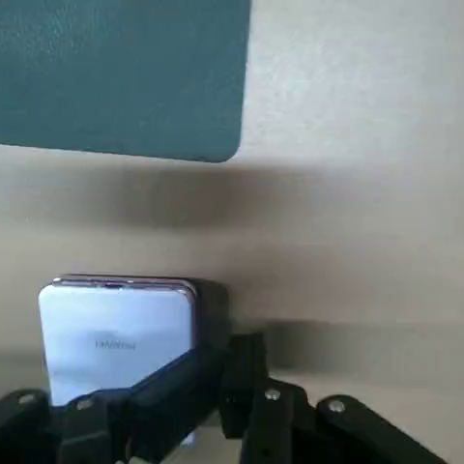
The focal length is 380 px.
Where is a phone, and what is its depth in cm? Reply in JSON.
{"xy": [116, 333], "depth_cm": 17.3}
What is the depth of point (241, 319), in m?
0.186
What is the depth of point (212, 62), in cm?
15.8
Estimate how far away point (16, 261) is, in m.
0.182
